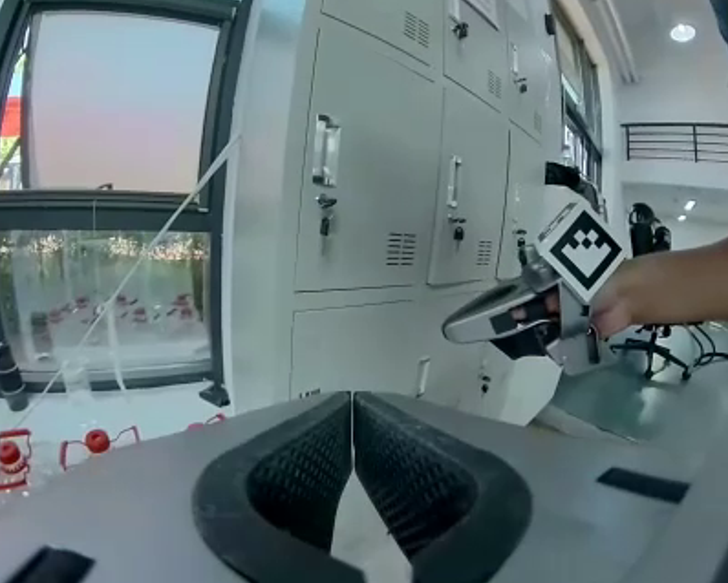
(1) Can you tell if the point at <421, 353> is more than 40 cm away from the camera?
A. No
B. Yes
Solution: B
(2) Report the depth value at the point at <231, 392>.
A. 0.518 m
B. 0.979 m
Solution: B
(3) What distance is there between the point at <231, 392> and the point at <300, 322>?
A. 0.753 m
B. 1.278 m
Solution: A
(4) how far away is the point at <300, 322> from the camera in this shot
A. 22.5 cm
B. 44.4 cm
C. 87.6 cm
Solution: B
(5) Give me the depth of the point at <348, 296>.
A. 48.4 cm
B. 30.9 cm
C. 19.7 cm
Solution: A
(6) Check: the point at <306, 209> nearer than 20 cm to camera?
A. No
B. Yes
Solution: A
